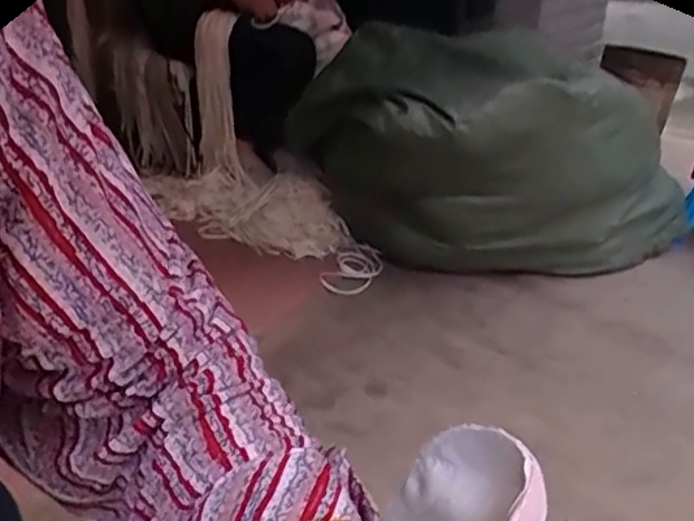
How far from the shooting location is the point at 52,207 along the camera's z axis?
0.809ft

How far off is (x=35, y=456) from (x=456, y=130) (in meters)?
1.042

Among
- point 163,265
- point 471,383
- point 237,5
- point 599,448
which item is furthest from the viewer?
point 237,5

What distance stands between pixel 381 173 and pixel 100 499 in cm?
117.3

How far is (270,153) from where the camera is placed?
1.957m

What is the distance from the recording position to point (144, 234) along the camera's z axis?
27.6 centimetres

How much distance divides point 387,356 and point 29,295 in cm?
100.6

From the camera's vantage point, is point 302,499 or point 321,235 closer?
point 302,499

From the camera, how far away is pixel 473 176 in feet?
4.126

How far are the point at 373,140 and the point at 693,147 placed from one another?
1192 mm

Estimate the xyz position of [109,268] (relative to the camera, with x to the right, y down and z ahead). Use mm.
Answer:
(-85, 3, 262)

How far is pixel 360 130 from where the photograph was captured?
1.406 metres

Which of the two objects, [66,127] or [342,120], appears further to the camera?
[342,120]

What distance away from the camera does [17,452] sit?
31.2 centimetres

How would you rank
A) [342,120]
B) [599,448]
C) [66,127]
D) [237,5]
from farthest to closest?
[237,5] > [342,120] > [599,448] > [66,127]

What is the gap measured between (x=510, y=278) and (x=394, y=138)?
16.74 inches

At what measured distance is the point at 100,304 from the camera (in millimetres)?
263

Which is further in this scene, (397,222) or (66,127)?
(397,222)

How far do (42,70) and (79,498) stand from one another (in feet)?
0.589

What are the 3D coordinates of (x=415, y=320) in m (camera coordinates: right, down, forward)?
(0.136, 0.119, 1.456)

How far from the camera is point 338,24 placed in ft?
6.612

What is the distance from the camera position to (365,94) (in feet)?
4.565

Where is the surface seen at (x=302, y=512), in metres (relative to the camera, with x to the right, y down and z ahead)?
(-0.015, 0.086, 0.248)
